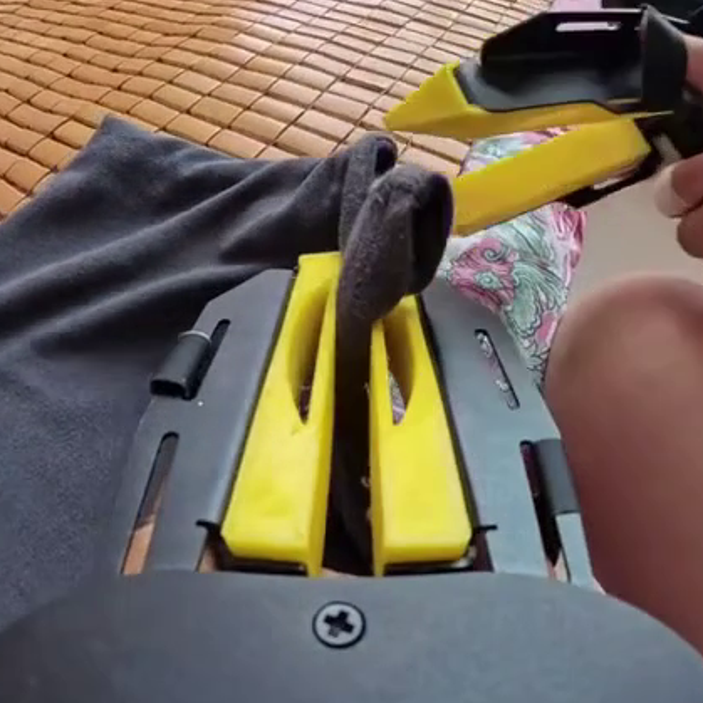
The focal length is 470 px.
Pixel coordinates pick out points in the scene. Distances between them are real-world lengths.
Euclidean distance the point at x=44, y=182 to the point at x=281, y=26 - 0.248 m.
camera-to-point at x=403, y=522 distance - 0.069 m.
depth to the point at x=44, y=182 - 0.249 m.
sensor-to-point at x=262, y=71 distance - 0.311 m.
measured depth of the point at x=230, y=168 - 0.239 m.
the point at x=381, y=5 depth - 0.375 m.
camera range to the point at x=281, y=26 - 0.349 m.
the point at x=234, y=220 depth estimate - 0.229 m.
